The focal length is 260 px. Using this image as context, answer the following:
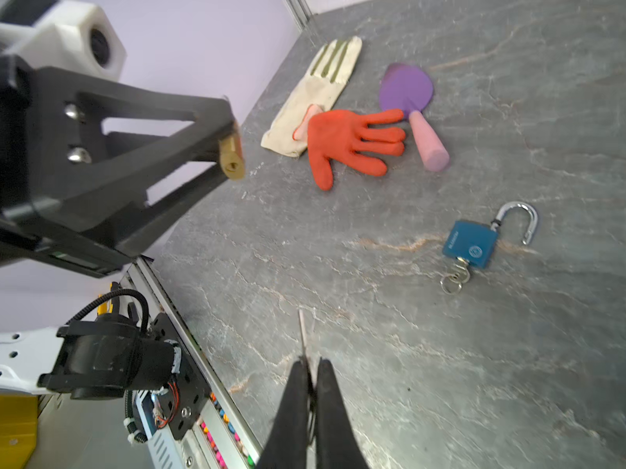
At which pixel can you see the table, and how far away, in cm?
(499, 386), 21.6 cm

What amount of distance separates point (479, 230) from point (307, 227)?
0.701ft

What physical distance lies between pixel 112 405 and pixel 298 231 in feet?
1.430

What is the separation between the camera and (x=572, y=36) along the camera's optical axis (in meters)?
0.293

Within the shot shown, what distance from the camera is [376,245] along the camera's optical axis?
0.319 meters

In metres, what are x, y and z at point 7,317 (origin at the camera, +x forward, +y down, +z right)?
(0.510, 0.150, -0.597)

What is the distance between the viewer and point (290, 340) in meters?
0.330

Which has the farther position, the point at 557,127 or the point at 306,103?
the point at 306,103

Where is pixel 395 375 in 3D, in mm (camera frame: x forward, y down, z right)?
(256, 125, 78)

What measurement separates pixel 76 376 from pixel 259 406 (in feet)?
0.659

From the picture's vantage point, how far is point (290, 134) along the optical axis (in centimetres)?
48.8

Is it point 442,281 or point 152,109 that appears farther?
point 442,281

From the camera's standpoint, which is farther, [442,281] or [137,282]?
[137,282]

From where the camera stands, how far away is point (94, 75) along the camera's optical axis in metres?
0.154

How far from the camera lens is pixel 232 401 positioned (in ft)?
1.126

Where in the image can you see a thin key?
(301, 329)

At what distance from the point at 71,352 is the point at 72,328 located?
2.6 centimetres

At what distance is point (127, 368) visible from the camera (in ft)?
1.033

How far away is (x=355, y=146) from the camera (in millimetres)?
373

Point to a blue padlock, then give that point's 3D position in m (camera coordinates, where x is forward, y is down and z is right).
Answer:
(468, 243), at (0.254, 0.008, 0.148)
